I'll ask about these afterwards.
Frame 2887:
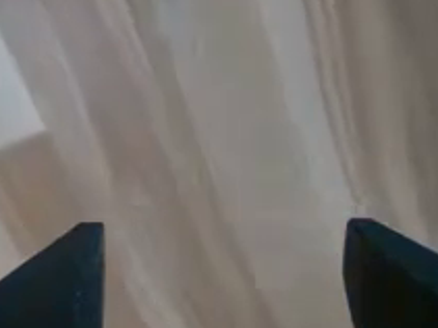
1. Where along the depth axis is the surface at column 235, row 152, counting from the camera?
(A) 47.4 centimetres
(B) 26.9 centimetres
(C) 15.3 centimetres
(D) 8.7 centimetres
(B) 26.9 centimetres
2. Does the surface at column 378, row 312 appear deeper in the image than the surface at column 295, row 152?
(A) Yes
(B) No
(B) No
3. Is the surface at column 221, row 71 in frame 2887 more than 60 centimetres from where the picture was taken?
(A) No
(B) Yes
(A) No
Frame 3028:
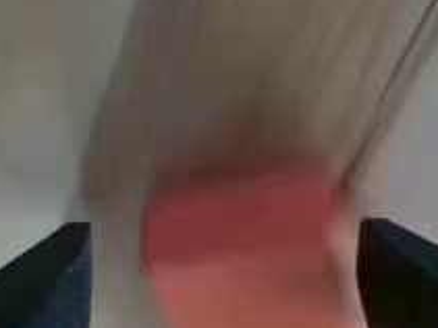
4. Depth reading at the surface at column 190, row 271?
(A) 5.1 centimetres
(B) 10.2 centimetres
(B) 10.2 centimetres
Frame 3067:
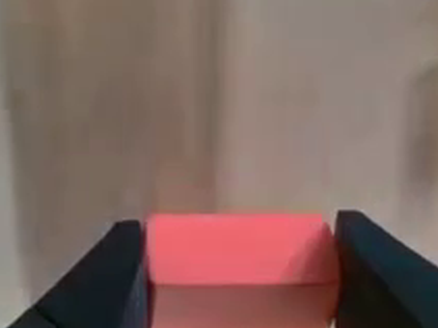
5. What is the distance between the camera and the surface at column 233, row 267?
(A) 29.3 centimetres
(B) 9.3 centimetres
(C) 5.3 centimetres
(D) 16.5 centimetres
(B) 9.3 centimetres
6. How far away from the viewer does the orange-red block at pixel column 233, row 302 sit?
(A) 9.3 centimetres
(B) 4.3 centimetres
(A) 9.3 centimetres
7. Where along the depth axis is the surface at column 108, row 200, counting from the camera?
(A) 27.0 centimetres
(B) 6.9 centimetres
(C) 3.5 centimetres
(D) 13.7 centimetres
(D) 13.7 centimetres
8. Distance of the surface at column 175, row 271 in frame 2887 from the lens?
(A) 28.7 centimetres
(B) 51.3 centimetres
(A) 28.7 centimetres
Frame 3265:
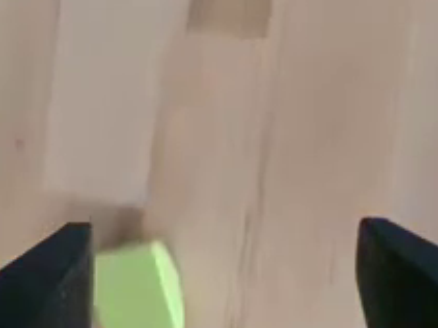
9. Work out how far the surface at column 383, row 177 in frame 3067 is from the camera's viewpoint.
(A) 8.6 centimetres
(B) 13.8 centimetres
(B) 13.8 centimetres
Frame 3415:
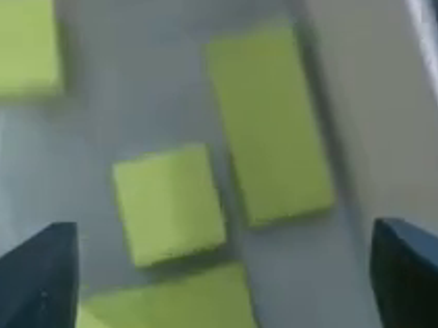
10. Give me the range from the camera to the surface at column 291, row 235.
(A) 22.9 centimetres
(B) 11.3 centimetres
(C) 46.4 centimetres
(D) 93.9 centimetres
(A) 22.9 centimetres
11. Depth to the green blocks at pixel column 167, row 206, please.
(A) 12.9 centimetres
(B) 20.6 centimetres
(B) 20.6 centimetres
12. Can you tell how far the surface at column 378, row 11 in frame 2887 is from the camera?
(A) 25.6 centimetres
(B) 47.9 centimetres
(A) 25.6 centimetres
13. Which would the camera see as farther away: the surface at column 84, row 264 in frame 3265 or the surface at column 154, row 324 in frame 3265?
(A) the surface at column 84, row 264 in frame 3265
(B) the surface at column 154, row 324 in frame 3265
(B) the surface at column 154, row 324 in frame 3265
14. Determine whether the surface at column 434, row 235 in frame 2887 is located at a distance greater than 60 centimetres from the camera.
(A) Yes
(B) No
(B) No
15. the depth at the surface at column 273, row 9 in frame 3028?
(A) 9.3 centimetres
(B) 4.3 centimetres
(A) 9.3 centimetres
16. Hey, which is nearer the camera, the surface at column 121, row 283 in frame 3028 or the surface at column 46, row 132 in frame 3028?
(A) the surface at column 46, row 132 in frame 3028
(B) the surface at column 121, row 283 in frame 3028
(A) the surface at column 46, row 132 in frame 3028
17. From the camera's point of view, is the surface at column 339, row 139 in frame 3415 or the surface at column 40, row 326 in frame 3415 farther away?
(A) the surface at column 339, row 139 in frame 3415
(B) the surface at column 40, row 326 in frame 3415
(A) the surface at column 339, row 139 in frame 3415
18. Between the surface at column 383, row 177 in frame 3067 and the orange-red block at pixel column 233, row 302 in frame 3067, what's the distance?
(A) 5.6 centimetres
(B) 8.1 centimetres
(A) 5.6 centimetres
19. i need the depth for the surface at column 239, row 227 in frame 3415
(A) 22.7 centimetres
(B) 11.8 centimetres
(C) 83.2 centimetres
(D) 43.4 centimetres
(A) 22.7 centimetres
